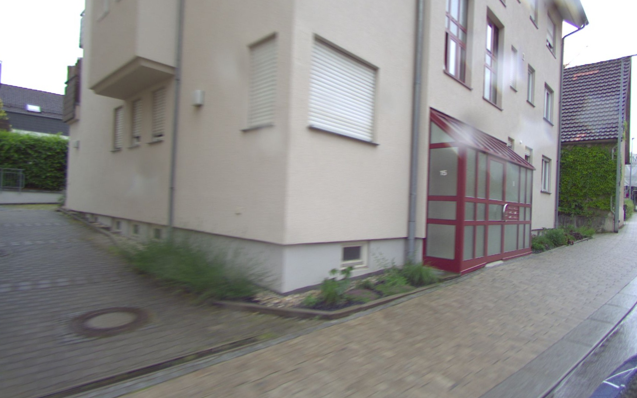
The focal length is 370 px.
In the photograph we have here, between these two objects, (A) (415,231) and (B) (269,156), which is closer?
(B) (269,156)

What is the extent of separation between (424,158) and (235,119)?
11.5ft

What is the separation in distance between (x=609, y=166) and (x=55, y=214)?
2337cm

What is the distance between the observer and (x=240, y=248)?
5496 mm

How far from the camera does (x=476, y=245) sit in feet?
22.2

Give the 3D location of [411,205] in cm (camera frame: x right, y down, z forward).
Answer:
(174, 11, 685)

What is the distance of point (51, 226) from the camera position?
9.58 metres

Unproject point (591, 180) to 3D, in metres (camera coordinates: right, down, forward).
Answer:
(13.63, -0.87, 18.19)

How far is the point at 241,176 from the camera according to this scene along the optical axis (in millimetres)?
5456

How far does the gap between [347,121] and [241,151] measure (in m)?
1.67

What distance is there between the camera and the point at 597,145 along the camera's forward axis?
18.1m

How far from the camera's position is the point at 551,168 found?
590 inches

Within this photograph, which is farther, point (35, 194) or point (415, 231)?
point (35, 194)

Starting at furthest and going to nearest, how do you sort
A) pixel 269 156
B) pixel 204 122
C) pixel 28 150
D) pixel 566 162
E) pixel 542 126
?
pixel 566 162 > pixel 28 150 > pixel 542 126 > pixel 204 122 > pixel 269 156

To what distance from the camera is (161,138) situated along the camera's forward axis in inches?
293

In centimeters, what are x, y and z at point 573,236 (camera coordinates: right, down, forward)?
(818, 116, 1171)

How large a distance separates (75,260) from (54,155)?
15.5 metres

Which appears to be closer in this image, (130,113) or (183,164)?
(183,164)

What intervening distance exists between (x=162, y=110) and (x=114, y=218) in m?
3.80

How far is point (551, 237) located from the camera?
37.3 ft

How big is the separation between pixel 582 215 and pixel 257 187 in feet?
62.5

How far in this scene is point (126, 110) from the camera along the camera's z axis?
29.7ft

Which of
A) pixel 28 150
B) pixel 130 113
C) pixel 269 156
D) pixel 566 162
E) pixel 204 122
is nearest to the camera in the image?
pixel 269 156
